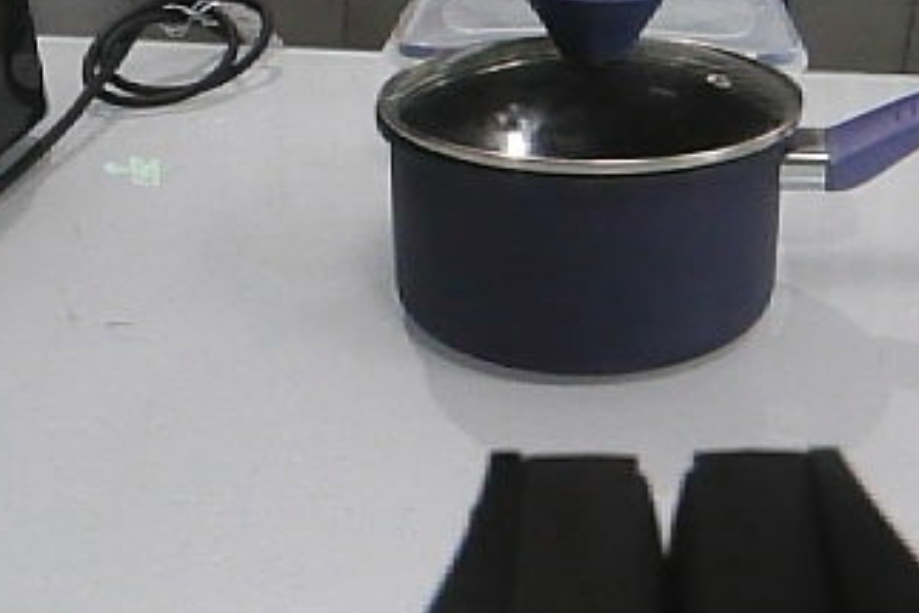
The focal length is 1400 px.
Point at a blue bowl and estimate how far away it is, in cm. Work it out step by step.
Position in the image: (595, 9)
Edges: (537, 12), (652, 12)
Span in pixels = 652 - 537 = 115 px
True span ~ 4.5 cm
Depth = focal length * true span / span in pixels = 1400 * 4.5 / 115 = 54.8 cm
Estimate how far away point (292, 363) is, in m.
0.55
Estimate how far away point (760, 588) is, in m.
0.10
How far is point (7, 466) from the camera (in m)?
0.48
